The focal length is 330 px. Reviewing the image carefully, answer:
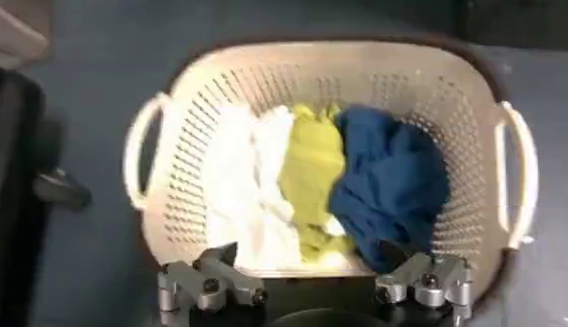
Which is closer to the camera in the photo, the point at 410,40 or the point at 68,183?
the point at 410,40

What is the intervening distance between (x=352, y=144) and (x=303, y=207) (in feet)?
0.34

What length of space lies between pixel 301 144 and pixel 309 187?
0.06 m

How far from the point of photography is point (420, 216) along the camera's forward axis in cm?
39.8

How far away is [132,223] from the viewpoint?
1.693ft

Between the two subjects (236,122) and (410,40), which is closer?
(410,40)

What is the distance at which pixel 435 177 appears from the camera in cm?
39.7

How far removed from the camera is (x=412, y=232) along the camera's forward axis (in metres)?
0.39

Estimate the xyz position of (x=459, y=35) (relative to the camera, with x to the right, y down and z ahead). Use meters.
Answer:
(0.250, -0.181, 0.463)

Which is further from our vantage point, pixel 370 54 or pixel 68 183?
pixel 68 183

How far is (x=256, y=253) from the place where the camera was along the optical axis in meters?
0.44

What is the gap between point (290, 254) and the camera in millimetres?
432

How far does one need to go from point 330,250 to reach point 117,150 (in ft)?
1.29

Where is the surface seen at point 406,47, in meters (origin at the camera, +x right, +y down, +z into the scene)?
(0.131, -0.123, 0.351)

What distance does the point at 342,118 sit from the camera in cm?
44.0

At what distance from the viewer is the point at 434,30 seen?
0.48 m

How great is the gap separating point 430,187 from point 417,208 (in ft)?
0.10

